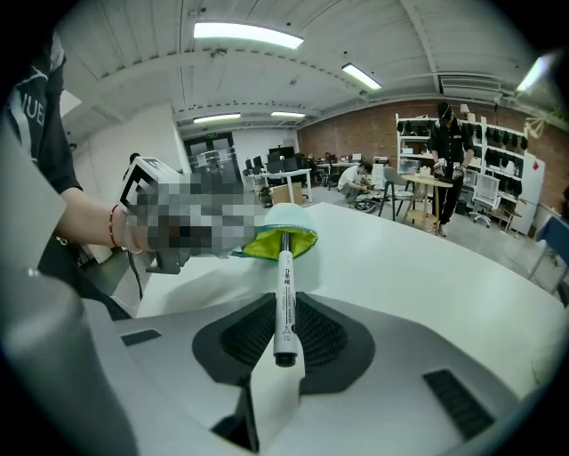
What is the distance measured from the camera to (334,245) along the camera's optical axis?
0.272 metres

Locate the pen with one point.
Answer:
(285, 293)

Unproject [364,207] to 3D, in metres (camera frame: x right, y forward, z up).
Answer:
(1.372, 2.129, 0.361)

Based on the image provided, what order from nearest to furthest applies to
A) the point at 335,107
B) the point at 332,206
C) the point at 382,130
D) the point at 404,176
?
the point at 332,206 → the point at 404,176 → the point at 382,130 → the point at 335,107

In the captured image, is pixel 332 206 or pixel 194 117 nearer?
pixel 332 206

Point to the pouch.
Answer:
[302,240]

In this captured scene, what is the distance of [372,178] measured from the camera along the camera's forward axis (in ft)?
10.853

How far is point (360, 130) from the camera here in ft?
11.188

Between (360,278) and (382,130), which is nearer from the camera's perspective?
(360,278)

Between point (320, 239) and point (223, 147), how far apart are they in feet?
19.227

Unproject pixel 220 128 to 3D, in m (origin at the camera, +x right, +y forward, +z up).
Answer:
(-2.151, 3.612, 3.284)

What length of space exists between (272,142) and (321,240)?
20.390 ft

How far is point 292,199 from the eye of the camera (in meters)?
2.721

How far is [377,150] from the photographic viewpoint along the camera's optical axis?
3253mm

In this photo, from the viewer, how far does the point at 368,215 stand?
1.224 ft

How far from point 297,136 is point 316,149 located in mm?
1287

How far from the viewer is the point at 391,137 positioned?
2.766 m

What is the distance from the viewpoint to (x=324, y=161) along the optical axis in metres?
4.806

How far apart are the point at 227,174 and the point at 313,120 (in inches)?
162.12
